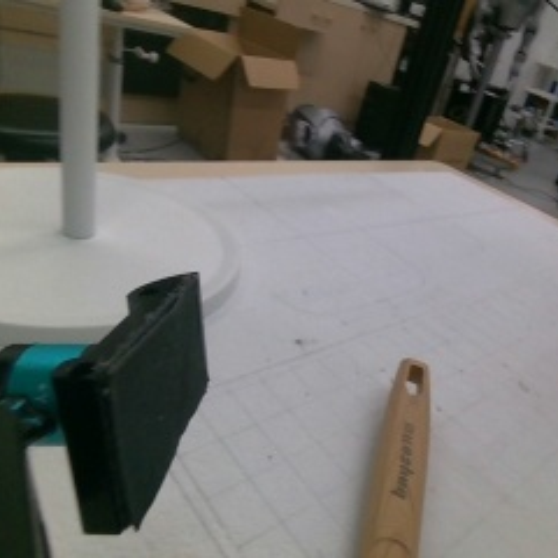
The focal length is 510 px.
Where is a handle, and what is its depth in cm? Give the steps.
Location: (401, 463)
Edges: (376, 457), (427, 462)
Size in pixels = sqrt((427 - 376)^2 + (462 - 457)^2) = 51 px
Actual size ≈ 2.2 cm
Distance = focal length * actual size / size in pixels = 510 * 2.2 / 51 = 22.0 cm
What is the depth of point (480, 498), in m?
0.234
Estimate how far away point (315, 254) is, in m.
0.408
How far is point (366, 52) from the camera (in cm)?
320.1
